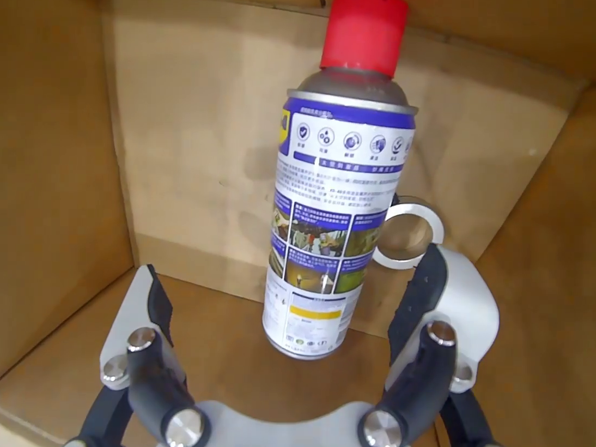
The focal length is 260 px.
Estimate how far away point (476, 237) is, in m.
0.176
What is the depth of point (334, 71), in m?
0.105
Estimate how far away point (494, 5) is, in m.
0.079
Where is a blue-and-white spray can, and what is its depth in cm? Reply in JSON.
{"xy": [314, 230], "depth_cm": 12.4}
